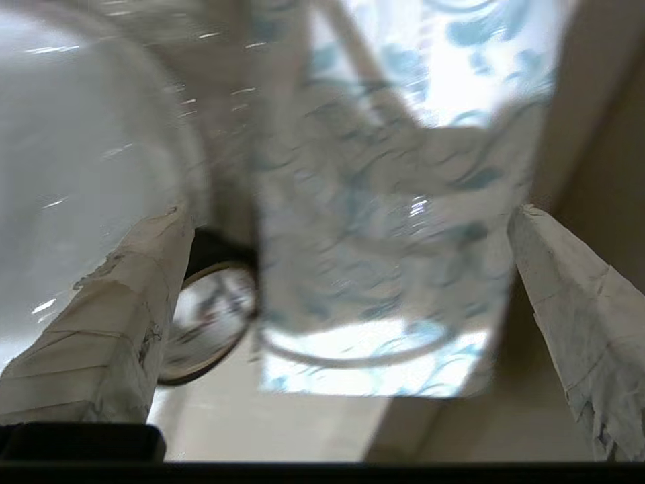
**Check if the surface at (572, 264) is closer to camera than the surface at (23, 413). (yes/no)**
No

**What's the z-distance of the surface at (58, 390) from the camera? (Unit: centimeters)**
Approximately 6.9 cm

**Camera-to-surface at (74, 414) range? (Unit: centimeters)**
Approximately 6.6 cm

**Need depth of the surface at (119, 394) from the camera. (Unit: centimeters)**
Approximately 7.8 cm

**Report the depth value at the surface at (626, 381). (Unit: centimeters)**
Approximately 8.0 cm

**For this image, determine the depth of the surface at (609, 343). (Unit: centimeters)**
Approximately 8.3 cm

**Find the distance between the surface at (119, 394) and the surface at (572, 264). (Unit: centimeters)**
Approximately 9.9 cm

